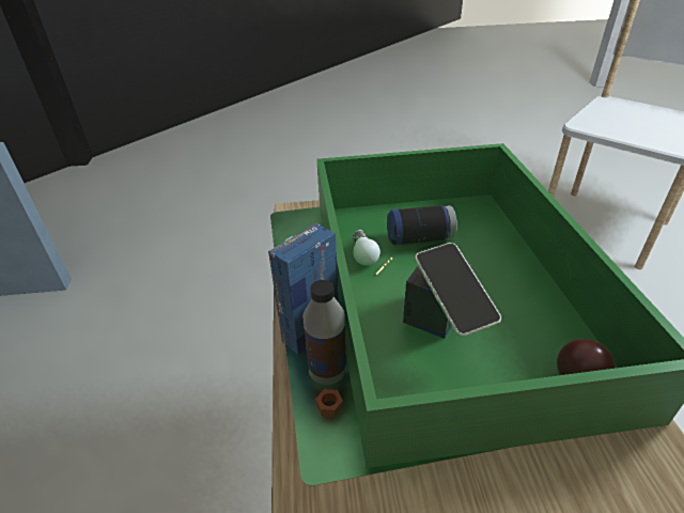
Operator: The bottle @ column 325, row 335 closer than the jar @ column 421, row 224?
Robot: Yes.
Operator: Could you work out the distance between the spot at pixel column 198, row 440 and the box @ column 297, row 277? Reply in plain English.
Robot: The Euclidean distance from the spot at pixel column 198, row 440 to the box @ column 297, row 277 measures 86.1 cm.
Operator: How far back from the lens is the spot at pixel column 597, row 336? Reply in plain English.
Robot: The distance between the lens and the spot at pixel column 597, row 336 is 73.2 cm.
